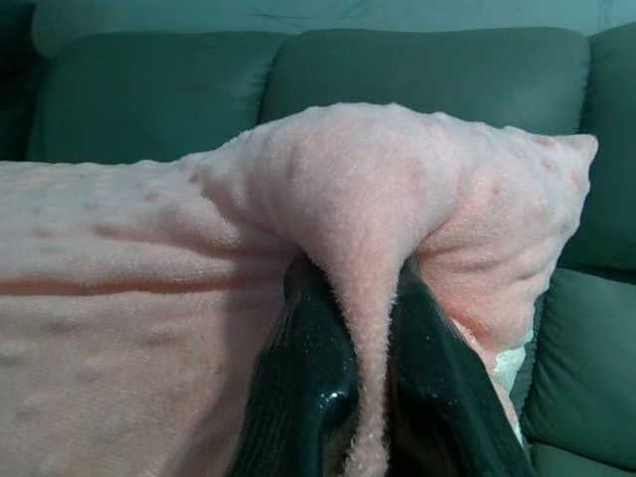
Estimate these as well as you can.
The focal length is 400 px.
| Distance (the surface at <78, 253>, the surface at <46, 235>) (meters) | 0.022 |
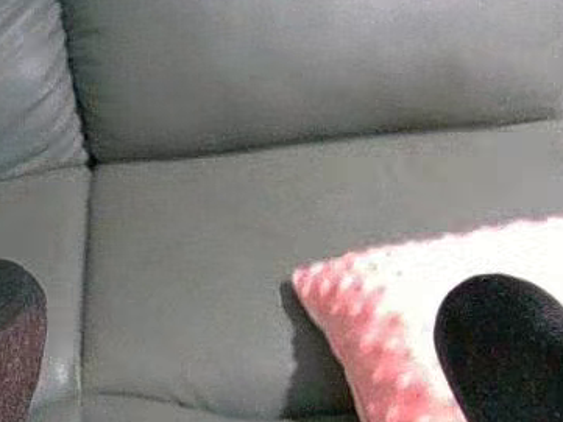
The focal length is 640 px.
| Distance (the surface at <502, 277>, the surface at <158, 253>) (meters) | 0.452 |
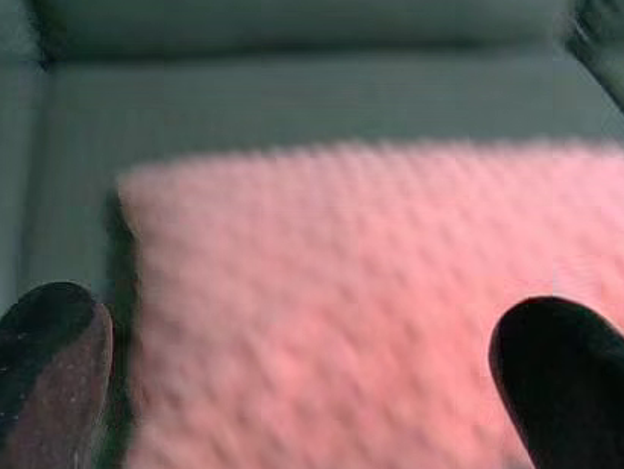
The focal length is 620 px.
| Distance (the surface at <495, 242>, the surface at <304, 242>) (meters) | 0.101 |
